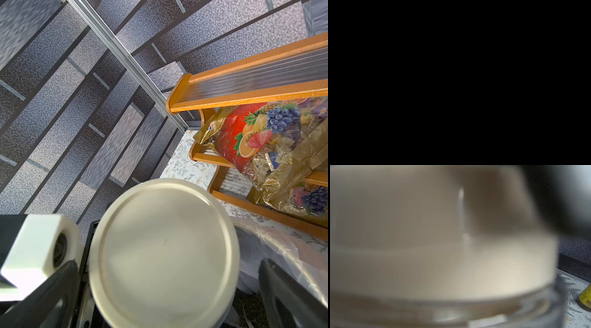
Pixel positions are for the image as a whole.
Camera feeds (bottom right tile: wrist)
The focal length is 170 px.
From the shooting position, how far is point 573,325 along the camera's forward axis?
0.515 m

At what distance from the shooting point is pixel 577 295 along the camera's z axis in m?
0.584

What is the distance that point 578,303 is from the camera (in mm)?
561

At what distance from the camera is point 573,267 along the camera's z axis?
0.686 metres

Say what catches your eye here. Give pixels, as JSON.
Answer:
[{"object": "held jar", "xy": [420, 327]}]
